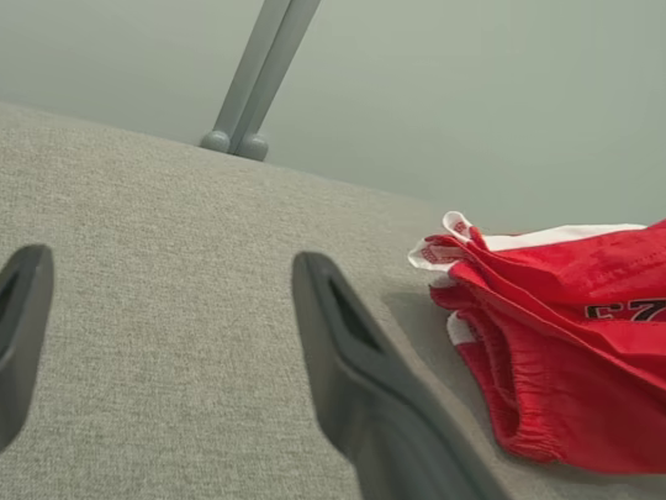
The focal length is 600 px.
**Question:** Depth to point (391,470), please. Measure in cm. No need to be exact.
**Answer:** It's roughly 8 centimeters from the lens.

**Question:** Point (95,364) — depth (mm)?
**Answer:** It's about 230 millimeters away.

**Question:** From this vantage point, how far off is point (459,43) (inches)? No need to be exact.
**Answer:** 37 inches, roughly.

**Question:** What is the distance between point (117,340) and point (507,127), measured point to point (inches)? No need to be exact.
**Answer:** Close to 36 inches.

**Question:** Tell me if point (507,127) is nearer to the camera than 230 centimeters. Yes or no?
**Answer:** yes

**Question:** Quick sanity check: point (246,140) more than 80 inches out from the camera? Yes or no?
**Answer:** no

